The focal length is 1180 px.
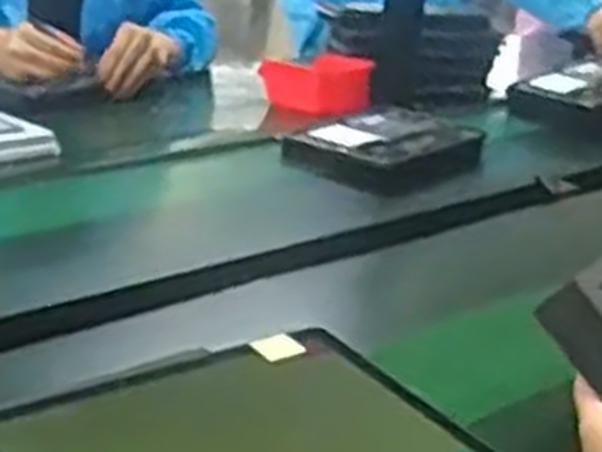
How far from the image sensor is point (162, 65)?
1.66 metres

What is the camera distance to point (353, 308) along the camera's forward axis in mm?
1404

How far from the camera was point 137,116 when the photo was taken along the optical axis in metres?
1.57

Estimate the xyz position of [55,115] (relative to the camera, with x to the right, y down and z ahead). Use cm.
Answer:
(-31.0, -13.9, 150.1)

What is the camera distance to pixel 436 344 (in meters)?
1.01

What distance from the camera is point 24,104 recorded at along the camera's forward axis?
1.51 metres

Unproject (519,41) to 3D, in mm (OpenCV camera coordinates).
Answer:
(480, -402, 2608)

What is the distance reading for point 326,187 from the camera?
1.40 m

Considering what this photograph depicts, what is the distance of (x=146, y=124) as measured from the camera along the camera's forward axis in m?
1.57

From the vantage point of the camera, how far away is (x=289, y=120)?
5.333 feet

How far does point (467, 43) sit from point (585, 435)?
116.7 cm

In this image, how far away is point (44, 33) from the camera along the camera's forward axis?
5.171 feet

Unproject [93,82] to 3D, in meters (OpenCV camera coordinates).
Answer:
(-0.282, -0.193, 1.613)
